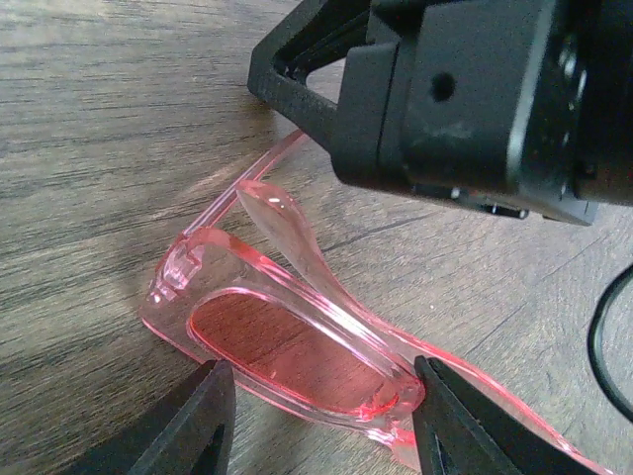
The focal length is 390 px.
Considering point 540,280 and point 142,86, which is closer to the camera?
point 142,86

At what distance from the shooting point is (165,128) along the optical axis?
4.45 inches

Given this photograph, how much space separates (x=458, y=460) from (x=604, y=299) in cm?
23.7

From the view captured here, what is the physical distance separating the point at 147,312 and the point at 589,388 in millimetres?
219

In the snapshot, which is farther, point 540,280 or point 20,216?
point 540,280

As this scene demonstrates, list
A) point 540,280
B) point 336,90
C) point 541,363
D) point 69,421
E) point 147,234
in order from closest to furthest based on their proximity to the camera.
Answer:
point 69,421 < point 147,234 < point 336,90 < point 541,363 < point 540,280

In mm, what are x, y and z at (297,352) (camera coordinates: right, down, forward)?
(-7, 33, 114)

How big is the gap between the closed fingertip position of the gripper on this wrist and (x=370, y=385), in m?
0.034

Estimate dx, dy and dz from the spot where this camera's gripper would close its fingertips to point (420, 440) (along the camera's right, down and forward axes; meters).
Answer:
(0.022, 0.011, -0.008)

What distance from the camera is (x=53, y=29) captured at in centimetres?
10.4

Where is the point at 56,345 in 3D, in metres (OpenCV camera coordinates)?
(-0.057, 0.023, 0.083)

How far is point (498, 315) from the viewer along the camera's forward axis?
17.5 centimetres

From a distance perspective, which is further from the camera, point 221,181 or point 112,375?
point 221,181

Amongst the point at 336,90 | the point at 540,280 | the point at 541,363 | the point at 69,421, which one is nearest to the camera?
the point at 69,421

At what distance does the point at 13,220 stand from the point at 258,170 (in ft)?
0.217

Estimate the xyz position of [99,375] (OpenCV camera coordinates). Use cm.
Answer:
(-4.9, 3.0, 8.6)

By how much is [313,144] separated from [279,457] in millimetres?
102

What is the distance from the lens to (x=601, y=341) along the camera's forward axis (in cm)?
22.4

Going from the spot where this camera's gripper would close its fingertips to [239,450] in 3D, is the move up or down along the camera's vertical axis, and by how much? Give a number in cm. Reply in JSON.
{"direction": "down", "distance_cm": 1.8}

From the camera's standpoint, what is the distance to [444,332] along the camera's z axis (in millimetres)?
152

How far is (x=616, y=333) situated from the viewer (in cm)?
23.8

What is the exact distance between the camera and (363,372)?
0.404 ft

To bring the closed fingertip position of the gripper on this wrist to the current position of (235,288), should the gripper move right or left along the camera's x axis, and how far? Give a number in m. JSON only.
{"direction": "left", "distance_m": 0.023}

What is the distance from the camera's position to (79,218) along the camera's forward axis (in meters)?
0.093

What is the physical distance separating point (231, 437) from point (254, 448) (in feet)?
0.034

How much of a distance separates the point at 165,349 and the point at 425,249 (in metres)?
0.107

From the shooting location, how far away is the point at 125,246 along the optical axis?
9.7 cm
